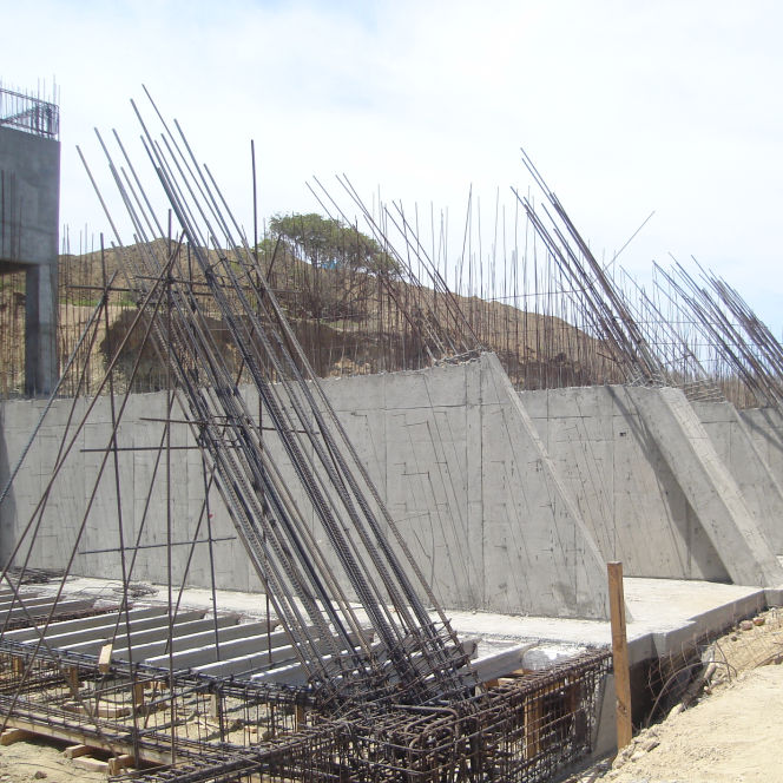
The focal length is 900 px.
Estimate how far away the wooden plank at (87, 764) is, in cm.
668.4
